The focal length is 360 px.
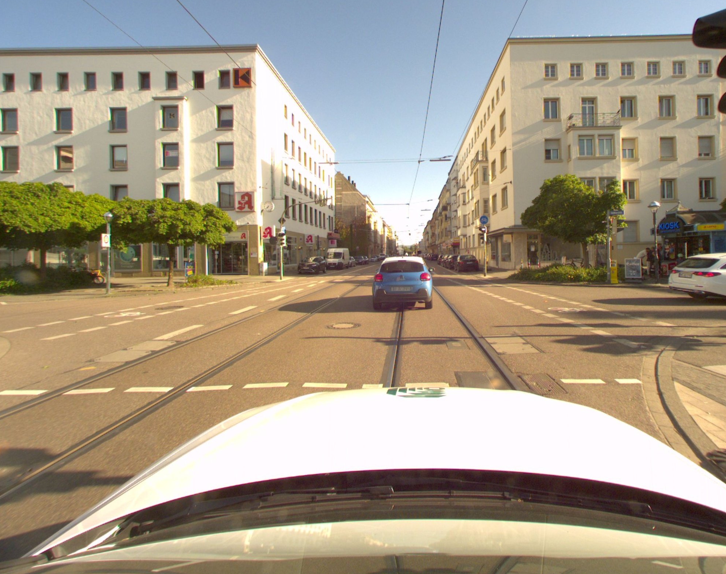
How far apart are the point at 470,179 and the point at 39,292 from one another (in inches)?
1631

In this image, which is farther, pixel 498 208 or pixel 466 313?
pixel 498 208

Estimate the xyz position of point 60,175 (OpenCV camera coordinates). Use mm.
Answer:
(-23387, -8818, 30787)

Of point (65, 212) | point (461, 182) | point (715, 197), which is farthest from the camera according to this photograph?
point (461, 182)

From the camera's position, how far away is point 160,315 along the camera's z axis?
36.7 feet

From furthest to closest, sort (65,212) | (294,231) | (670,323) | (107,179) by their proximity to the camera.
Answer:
(294,231), (107,179), (65,212), (670,323)

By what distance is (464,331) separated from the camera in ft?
22.9

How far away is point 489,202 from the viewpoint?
34175 millimetres

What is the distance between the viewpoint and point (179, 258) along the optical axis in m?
30.0

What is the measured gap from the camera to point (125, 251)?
25.7 m

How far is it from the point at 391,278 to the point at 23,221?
19177 mm

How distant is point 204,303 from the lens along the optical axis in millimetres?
13383

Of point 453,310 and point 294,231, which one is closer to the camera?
point 453,310

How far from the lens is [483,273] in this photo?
26275mm

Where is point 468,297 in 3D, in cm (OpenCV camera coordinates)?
(383, 36, 1248)

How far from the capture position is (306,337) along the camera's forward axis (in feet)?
23.6

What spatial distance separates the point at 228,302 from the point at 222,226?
422 inches

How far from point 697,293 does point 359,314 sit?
9.77 m

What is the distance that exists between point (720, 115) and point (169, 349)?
26.3 ft

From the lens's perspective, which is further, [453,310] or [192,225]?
[192,225]

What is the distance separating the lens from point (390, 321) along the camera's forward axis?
28.2 ft

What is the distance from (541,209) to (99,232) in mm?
24572

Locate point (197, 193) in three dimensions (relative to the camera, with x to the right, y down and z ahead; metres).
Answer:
(-12.72, -7.32, 29.41)
